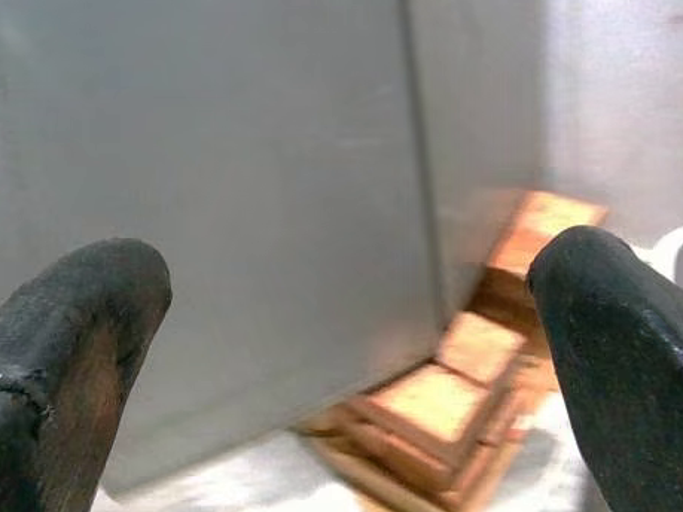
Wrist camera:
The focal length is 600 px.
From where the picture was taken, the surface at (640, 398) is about 7.6 cm away.
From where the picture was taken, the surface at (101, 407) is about 7.5 cm away.
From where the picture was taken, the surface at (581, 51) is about 85.0 cm away.
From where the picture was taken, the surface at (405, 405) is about 74.8 cm away.
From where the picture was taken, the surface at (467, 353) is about 78.0 cm away.
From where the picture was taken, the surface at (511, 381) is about 81.8 cm away.
